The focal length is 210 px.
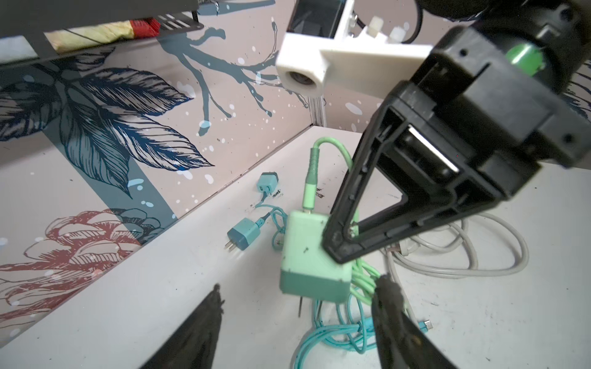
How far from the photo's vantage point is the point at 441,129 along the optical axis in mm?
94

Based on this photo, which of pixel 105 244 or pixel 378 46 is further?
pixel 105 244

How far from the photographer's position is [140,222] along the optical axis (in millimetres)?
462

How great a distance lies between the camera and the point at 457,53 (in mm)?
80

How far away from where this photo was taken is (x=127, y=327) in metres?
0.307

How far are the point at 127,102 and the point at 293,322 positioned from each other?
0.473m

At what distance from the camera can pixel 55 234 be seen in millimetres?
371

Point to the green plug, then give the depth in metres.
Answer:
[311, 258], 0.116 metres

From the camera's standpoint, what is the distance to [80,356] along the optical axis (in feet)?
0.945

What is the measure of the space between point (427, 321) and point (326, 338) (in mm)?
119

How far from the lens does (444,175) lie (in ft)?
0.316

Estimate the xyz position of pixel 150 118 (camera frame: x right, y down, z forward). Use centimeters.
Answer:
(-30.5, -12.2, 43.8)

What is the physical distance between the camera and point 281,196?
47.7 cm

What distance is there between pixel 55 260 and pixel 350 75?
22.33 inches

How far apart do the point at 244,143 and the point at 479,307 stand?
57.8cm

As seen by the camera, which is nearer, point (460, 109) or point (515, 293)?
point (460, 109)

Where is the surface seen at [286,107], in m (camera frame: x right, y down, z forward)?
(-0.028, -0.230, 0.699)

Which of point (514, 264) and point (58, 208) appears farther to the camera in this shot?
point (58, 208)
